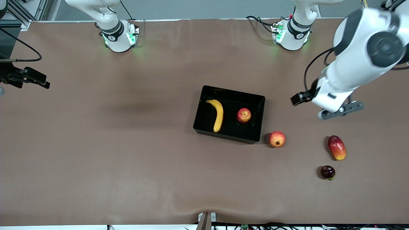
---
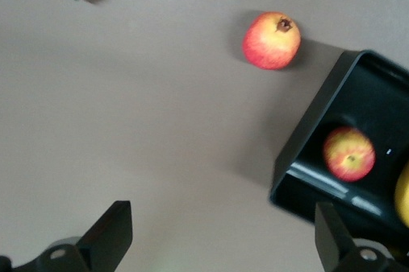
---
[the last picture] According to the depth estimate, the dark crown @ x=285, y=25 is 39.4 cm from the camera.
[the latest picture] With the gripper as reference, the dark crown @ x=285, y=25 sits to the right.
